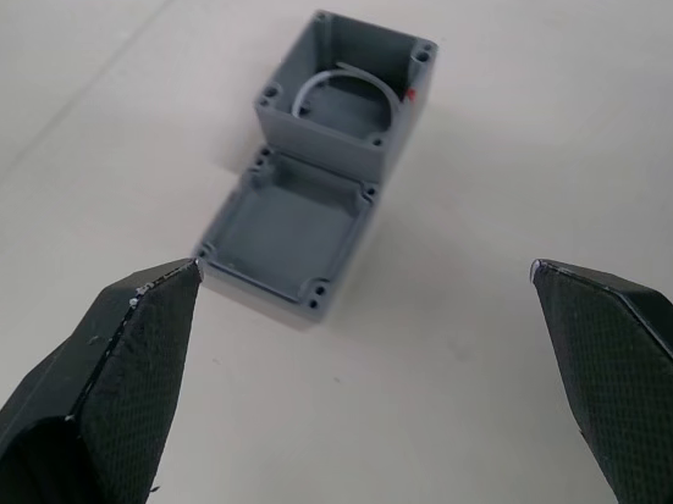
[request] How far from the camera would you say point 384,215 is?
1) 26.2 centimeters
2) 17.6 centimeters
[reply] 1
[request] Say the depth of point 617,355.
1) 7.4 centimeters
2) 34.4 centimeters
3) 12.4 centimeters
4) 20.6 centimeters
[reply] 1
[request] What depth does the camera see point 312,258 at?
1) 12.8 centimeters
2) 24.8 centimeters
[reply] 2
[request] Which of these two is further from the camera: point 558,294, point 401,199?
1) point 558,294
2) point 401,199
[reply] 2
[request] Please tell me the depth of point 114,347 as seen from the camera.
1) 4.2 centimeters
2) 6.3 centimeters
[reply] 2
